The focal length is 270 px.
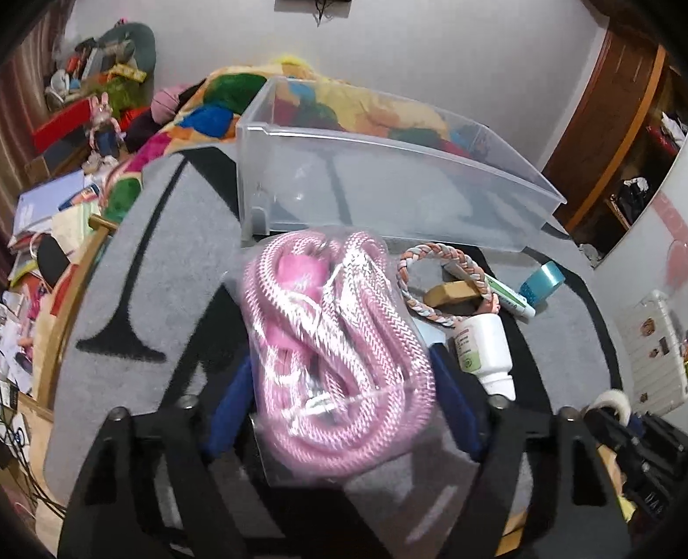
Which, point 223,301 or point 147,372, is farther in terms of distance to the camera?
point 223,301

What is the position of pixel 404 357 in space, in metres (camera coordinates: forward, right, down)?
(0.099, 0.023, 0.030)

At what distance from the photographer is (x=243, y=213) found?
150 millimetres

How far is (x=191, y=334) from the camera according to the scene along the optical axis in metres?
0.119

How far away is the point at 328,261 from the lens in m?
0.122

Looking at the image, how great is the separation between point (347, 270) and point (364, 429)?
0.216ft

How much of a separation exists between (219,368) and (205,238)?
8.8cm

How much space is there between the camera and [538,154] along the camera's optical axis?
175.0 cm

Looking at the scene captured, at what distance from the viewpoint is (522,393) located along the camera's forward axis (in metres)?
0.132

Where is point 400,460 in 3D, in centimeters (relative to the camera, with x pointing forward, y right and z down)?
(10.2, 2.6, 8.4)

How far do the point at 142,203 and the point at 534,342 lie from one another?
0.322 m

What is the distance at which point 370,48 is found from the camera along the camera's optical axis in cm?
113.3

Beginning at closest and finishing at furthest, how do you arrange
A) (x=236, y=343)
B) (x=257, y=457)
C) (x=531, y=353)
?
(x=257, y=457), (x=236, y=343), (x=531, y=353)

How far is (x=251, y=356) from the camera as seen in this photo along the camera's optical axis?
0.326 feet

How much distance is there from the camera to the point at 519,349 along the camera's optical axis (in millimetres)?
152

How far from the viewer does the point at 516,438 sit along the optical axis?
5.3cm

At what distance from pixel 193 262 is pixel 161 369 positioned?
68 mm

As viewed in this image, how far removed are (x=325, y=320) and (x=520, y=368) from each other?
136 mm

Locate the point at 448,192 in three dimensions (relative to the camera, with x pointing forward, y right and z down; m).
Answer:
(0.158, 0.067, -0.056)

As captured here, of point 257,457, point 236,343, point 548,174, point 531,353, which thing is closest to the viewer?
point 257,457

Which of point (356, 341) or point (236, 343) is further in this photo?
point (236, 343)

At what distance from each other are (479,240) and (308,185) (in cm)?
14.6

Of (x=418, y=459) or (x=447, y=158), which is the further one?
(x=447, y=158)
